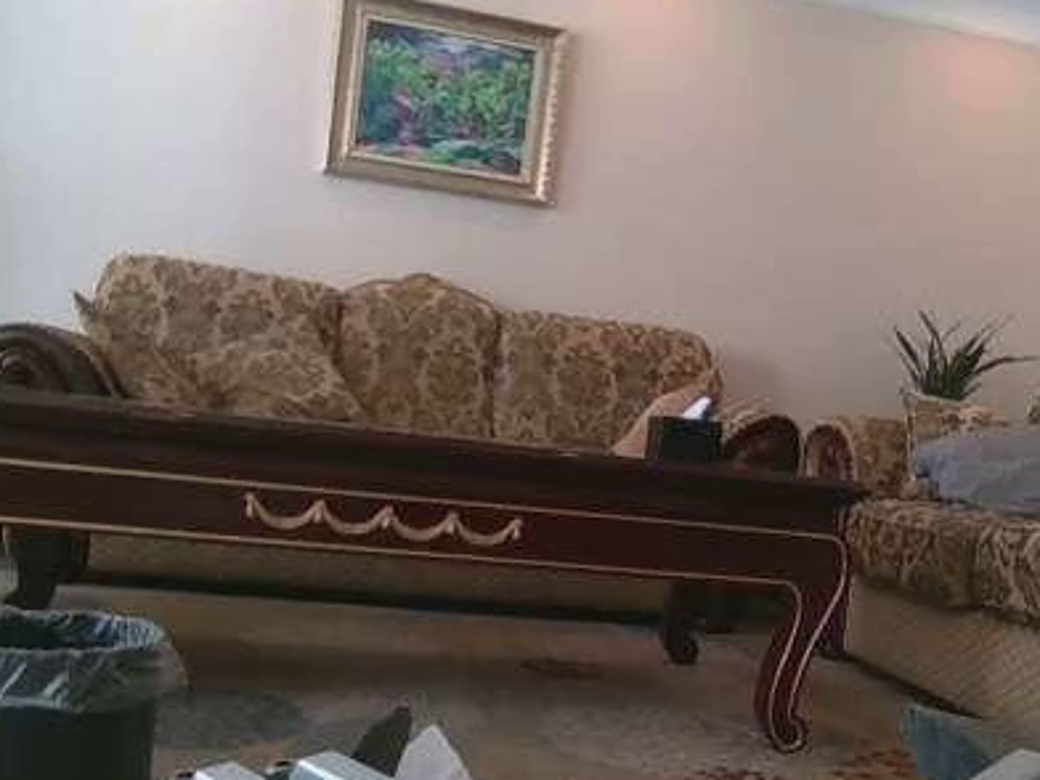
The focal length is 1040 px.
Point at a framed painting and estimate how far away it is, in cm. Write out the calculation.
Position in the image: (447, 88)
Endpoints: (338, 81), (556, 112)
Span in pixels = sqrt((556 - 338)^2 + (112 - 81)^2) = 220 px
True span ≈ 77.7 cm
Distance from the camera = focal length * true span / span in pixels = 1040 * 77.7 / 220 = 367.3 cm
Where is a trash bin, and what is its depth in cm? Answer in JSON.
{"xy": [46, 699], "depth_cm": 106.0}
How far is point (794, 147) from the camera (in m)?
4.03
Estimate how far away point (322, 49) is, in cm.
364.0
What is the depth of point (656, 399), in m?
3.59
